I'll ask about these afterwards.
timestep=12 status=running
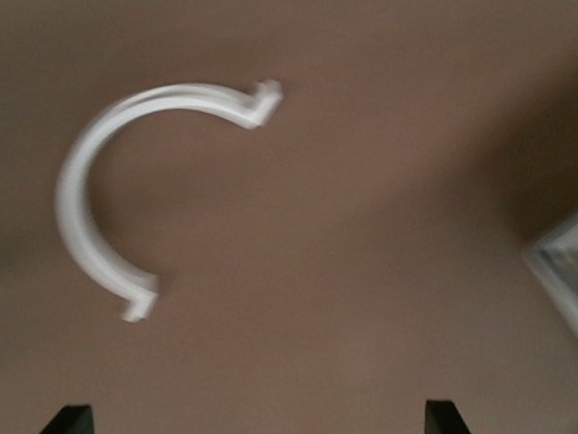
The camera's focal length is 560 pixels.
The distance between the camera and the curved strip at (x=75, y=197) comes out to 0.37 m.
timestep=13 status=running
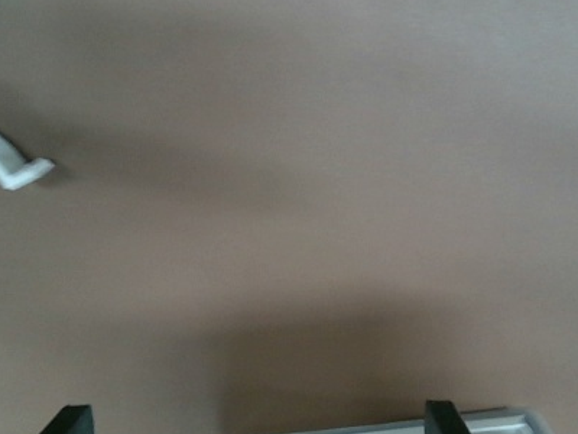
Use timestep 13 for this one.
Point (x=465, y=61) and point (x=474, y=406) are 0.30 m apart.
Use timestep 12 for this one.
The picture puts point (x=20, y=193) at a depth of 0.37 m.
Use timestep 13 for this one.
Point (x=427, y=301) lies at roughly 0.45 m from the camera.
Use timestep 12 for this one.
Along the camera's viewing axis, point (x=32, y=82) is 0.34 m out.
